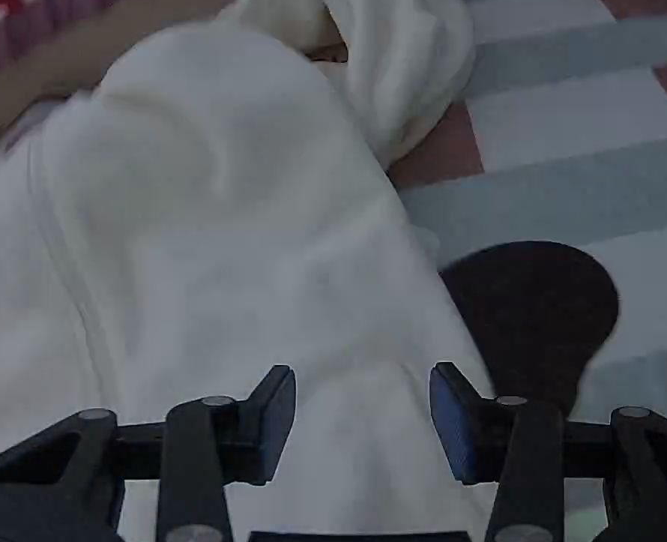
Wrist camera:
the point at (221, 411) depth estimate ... 9.6 centimeters.
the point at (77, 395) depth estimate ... 27.4 centimeters.
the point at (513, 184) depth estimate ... 30.6 centimeters.
